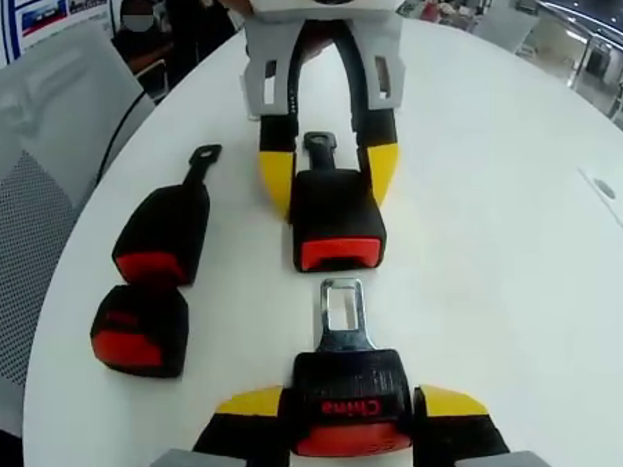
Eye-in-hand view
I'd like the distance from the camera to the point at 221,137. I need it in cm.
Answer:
28.7
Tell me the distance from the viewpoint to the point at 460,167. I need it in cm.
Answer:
25.3
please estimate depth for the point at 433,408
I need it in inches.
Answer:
3.1
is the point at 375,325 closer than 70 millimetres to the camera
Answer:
no
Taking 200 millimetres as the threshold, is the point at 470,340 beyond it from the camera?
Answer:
no
